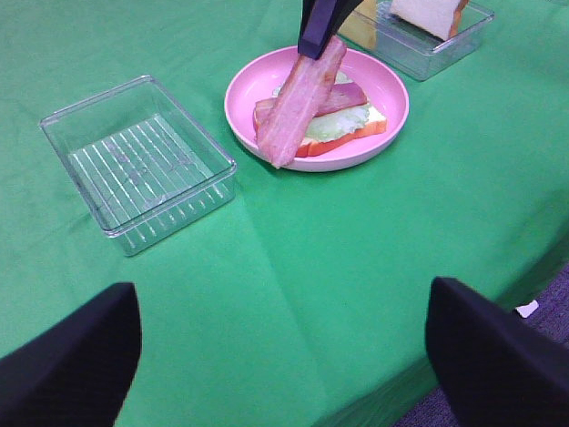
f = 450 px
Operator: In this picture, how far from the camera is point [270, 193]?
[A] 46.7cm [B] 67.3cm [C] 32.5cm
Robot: [A]
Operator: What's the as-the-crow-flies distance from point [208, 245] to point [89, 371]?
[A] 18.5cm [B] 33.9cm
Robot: [B]
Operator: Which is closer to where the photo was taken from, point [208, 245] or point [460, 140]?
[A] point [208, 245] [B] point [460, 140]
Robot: [A]
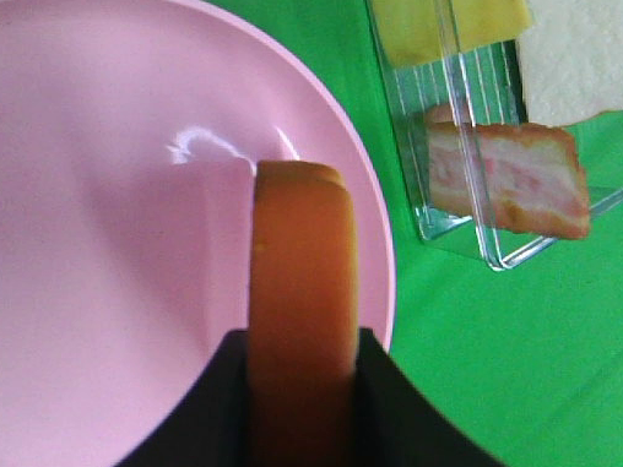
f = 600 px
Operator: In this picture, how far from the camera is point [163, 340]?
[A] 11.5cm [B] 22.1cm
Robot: [B]
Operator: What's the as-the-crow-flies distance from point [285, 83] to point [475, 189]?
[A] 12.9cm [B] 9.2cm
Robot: [B]
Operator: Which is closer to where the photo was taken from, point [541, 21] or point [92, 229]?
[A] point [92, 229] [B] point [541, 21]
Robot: [A]
